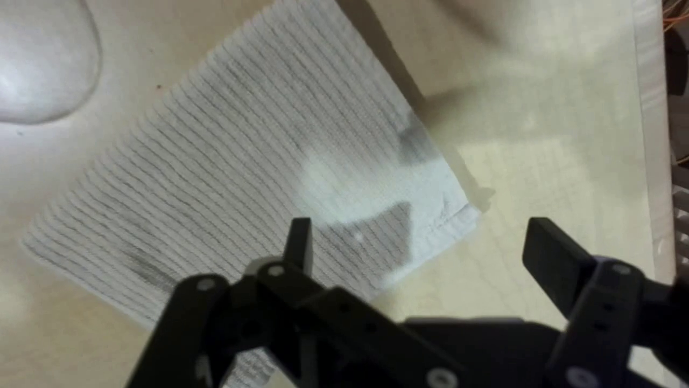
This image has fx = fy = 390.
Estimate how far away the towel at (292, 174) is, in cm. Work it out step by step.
Real span ≈ 22.1 cm
Edge pixels: (114, 305), (401, 95)
Apparent span = √((401 - 114)² + (305 - 95)²) = 356 px
Distance = focal length · real span / apparent span = 390 · 22.1 / 356 = 24.2 cm
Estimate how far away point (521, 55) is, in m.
0.229
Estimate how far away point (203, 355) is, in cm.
8.4
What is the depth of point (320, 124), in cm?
22.3
